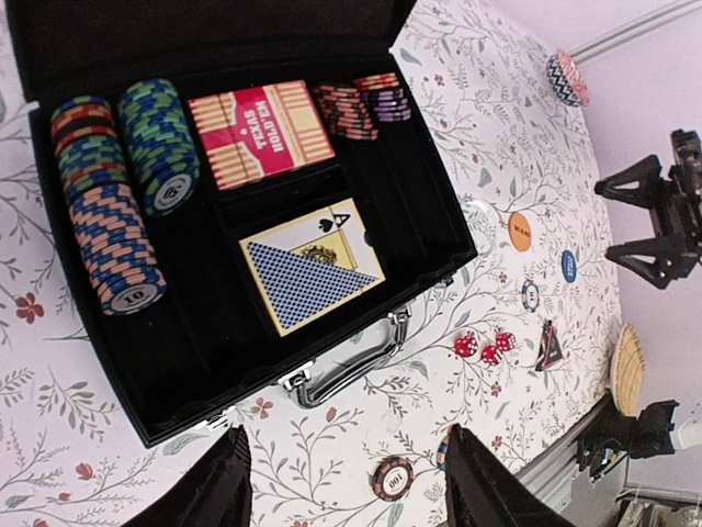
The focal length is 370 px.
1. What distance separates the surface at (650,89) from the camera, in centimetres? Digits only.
55.3
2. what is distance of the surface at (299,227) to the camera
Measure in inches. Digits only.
9.5
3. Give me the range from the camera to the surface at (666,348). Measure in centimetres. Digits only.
54.9
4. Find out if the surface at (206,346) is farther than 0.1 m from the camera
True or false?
true
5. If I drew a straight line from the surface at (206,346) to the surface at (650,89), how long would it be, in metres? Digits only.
0.900
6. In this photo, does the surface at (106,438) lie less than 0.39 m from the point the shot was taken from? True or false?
true
